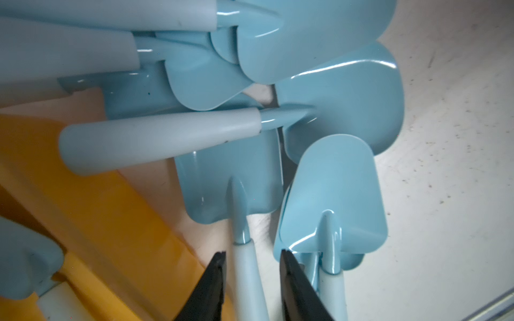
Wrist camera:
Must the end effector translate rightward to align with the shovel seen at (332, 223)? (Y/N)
Y

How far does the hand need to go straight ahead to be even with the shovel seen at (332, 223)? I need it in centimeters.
3.9

